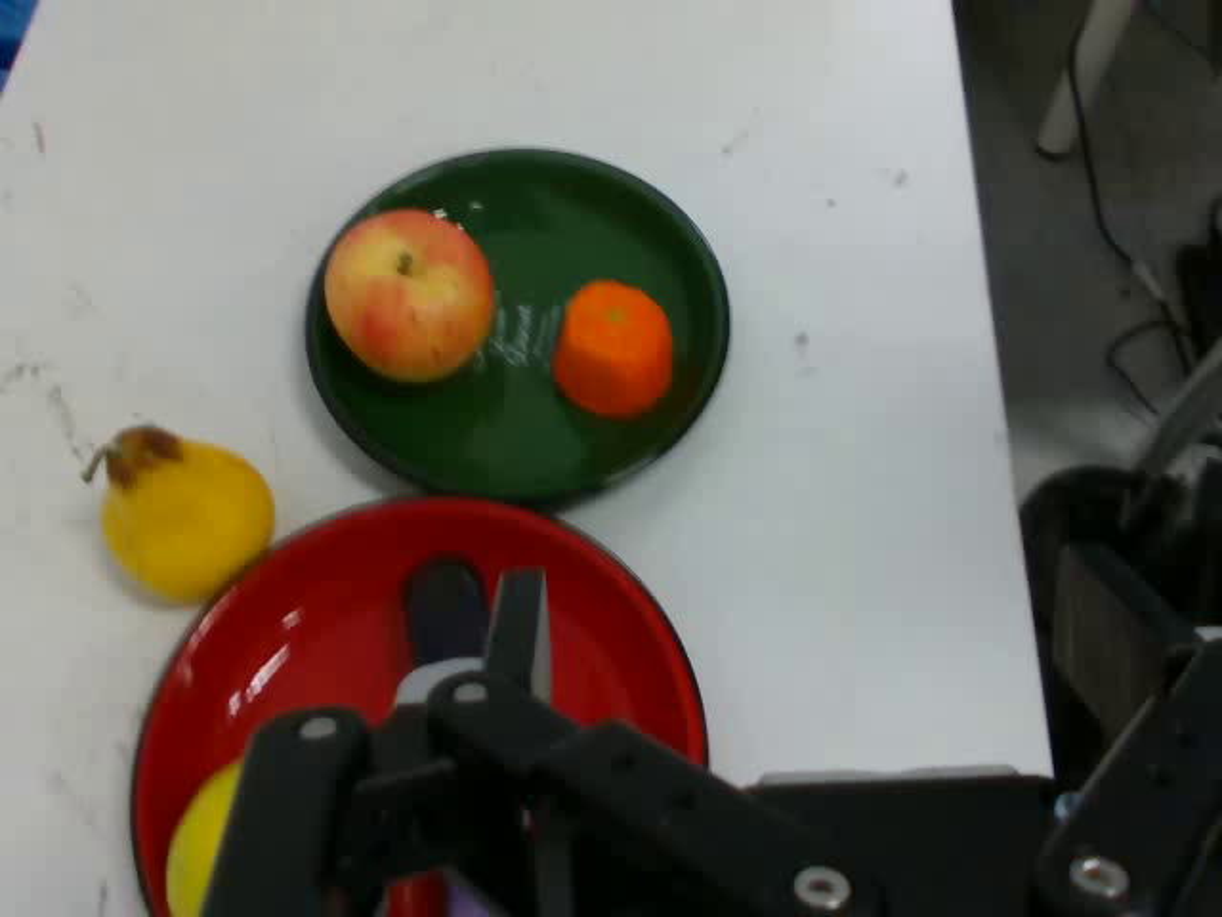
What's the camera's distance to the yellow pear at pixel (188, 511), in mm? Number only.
508
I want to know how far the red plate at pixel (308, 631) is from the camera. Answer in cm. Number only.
54.0
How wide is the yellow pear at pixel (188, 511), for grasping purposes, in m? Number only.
0.079
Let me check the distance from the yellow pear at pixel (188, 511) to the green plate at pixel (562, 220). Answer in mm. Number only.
268
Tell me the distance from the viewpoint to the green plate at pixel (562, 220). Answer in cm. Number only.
65.7
